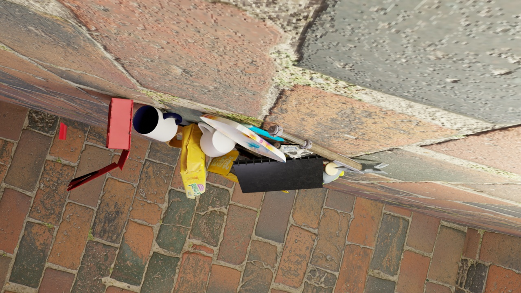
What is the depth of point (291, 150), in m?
0.897
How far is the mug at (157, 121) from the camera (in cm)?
100.5
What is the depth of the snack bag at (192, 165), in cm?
115.0
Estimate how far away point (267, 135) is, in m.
0.871
